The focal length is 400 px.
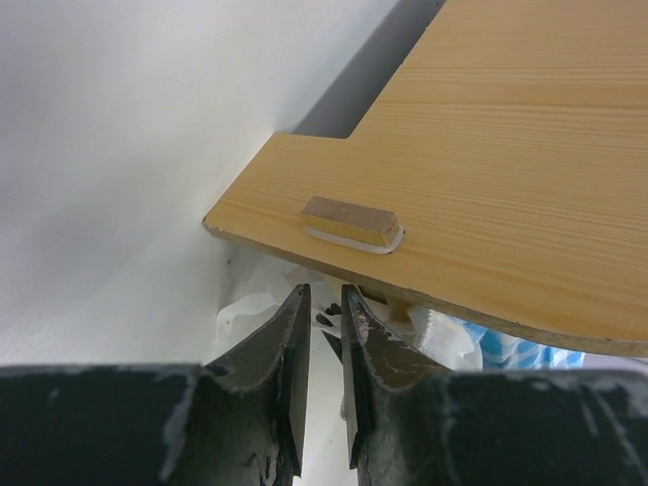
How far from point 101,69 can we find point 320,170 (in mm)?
90

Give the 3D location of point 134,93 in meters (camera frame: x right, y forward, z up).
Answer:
(-0.073, 0.145, 0.055)

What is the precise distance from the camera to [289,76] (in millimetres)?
206

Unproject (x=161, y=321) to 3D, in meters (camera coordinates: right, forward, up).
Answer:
(-0.076, 0.177, -0.036)

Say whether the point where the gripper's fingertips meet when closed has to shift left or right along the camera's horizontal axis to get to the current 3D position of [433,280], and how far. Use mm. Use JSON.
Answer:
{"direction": "right", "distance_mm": 35}

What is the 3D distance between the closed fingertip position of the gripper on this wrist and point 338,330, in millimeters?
30

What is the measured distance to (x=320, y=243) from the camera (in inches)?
5.91

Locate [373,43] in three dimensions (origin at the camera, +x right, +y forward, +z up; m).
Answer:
(0.028, 0.257, 0.131)

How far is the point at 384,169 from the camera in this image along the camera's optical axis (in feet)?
0.533

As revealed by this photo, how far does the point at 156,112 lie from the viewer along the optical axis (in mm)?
154

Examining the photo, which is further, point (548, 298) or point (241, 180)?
point (241, 180)

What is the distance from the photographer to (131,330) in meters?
0.166

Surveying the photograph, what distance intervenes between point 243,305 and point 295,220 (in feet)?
0.239

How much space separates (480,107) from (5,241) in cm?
18.0

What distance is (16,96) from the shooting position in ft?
0.388

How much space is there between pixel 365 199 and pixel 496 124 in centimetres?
6.0

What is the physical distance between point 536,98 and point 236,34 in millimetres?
130

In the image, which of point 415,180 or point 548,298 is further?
point 415,180

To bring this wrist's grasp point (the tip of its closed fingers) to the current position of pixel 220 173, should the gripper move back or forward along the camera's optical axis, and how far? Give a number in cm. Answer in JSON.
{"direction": "forward", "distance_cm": 3.6}

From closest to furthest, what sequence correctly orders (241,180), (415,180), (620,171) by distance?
(620,171) < (415,180) < (241,180)

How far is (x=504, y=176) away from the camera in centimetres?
13.9

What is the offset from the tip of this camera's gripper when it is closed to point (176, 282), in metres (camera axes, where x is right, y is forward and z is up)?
(-0.068, 0.030, 0.001)

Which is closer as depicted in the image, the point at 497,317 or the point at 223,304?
the point at 497,317

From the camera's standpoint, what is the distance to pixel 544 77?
0.163 m

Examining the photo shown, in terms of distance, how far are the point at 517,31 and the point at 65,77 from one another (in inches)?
7.64

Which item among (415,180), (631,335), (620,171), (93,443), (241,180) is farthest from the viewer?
(241,180)

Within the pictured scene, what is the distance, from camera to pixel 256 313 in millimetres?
209
